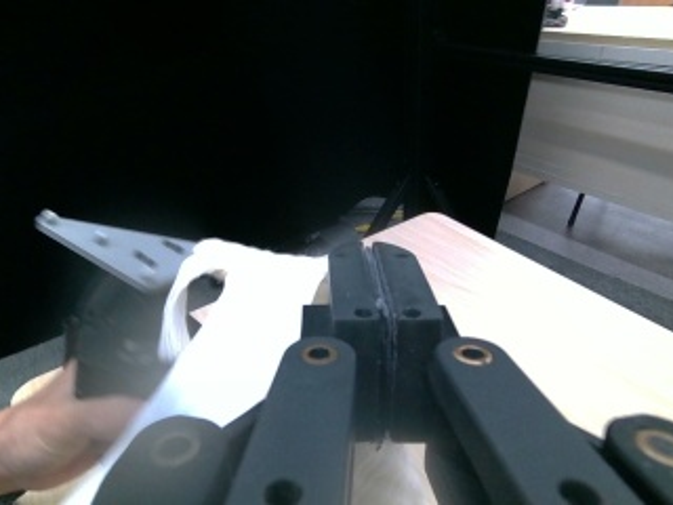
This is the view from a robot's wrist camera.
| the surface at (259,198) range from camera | 59 in |
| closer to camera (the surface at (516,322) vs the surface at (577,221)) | The surface at (516,322) |
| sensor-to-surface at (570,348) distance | 18 in |
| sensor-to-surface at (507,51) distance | 40 in |
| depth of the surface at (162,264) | 10 in |
